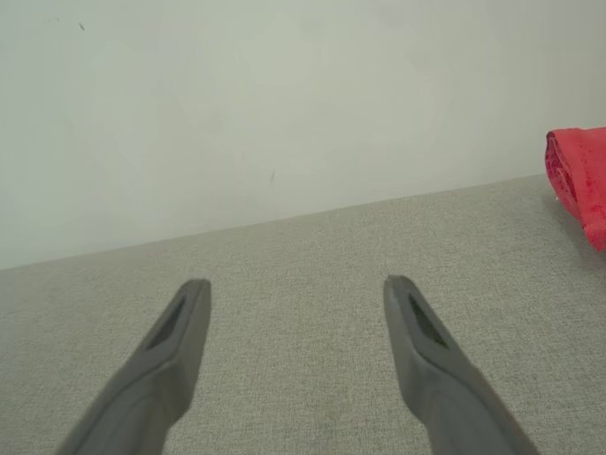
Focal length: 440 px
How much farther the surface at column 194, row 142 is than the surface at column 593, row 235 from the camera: 35.9 cm.
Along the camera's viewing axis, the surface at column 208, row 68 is 58.3 cm out.
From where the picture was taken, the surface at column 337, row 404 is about 23.4 cm away.
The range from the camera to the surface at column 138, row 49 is 58.2 cm.
